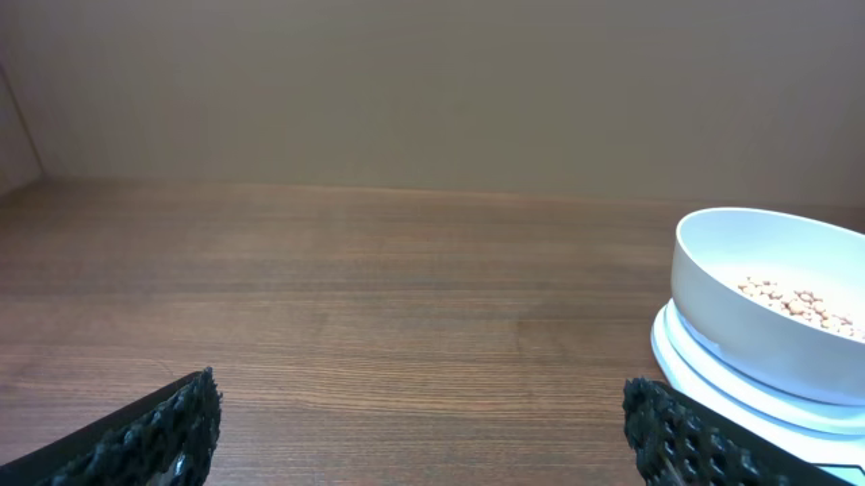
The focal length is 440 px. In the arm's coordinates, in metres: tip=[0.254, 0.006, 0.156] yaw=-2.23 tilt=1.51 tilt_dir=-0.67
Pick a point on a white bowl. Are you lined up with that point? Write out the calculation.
White bowl: at (737, 242)
Going straight down, the gripper lands: below the image
Offset right in the image: about 0.256 m
Offset up in the image: about 0.248 m
Image right, in the arm's axes = (cos(yaw), sin(yaw)) = (cos(-2.23), sin(-2.23)) = (-0.612, -0.790)
Image up, in the arm's axes = (-sin(yaw), cos(yaw)) = (0.790, -0.612)
Move = offset right * image right + offset up * image up = 0.256 * (-0.612, -0.790) + 0.248 * (0.790, -0.612) = (0.039, -0.354) m
Goal = tip + move = (0.254, 0.006) + (0.039, -0.354) = (0.293, -0.348) m
Distance to move = sqrt(0.039^2 + (-0.354)^2) = 0.356 m
Lined up (within 0.02 m)? 0.356 >= 0.02, so no
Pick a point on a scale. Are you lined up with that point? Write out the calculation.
Scale: at (815, 429)
Going straight down, the gripper lands: below the image
Offset right in the image: about 0.239 m
Offset up in the image: about 0.107 m
Image right, in the arm's axes = (cos(yaw), sin(yaw)) = (cos(-2.23), sin(-2.23)) = (-0.612, -0.790)
Image up, in the arm's axes = (-sin(yaw), cos(yaw)) = (0.790, -0.612)
Move = offset right * image right + offset up * image up = 0.239 * (-0.612, -0.790) + 0.107 * (0.790, -0.612) = (-0.062, -0.254) m
Goal = tip + move = (0.254, 0.006) + (-0.062, -0.254) = (0.192, -0.248) m
Distance to move = sqrt((-0.062)^2 + (-0.254)^2) = 0.261 m
Lined up (within 0.02 m)? 0.261 >= 0.02, so no
